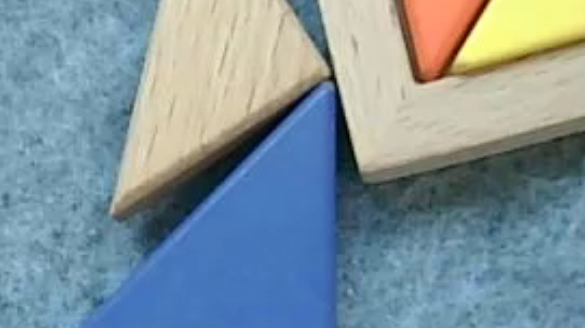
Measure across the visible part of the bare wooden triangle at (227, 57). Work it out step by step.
Physical span: about 2.4 cm
Endpoints: (149, 39), (326, 80)
Apparent span = sqrt((326 - 149)^2 + (80 - 39)^2) = 182 px
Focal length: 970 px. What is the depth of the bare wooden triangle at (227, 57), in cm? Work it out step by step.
Distance = focal length * physical span / apparent span = 970 * 2.4 / 182 = 12.8 cm
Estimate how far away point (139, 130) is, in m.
0.126
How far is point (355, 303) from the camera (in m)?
0.129
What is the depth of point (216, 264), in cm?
12.3
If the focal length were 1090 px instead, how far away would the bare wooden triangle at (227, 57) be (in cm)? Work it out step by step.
Distance = focal length * physical span / apparent span = 1090 * 2.4 / 182 = 14.4 cm
